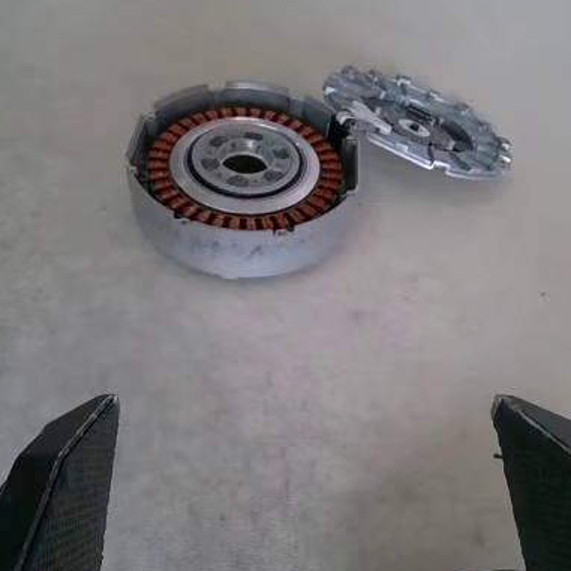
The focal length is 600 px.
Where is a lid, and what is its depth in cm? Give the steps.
Location: (405, 117)
Edge pixels: (327, 82), (508, 165)
Span in pixels = sqrt((508 - 327)^2 + (165 - 82)^2) = 199 px
Physical span: about 9.0 cm
Distance from the camera = focal length * physical span / span in pixels = 600 * 9.0 / 199 = 27.1 cm
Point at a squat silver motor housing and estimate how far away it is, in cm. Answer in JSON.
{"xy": [225, 252], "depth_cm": 21.0}
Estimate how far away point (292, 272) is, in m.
0.23
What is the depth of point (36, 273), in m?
0.22
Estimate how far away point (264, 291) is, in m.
0.22
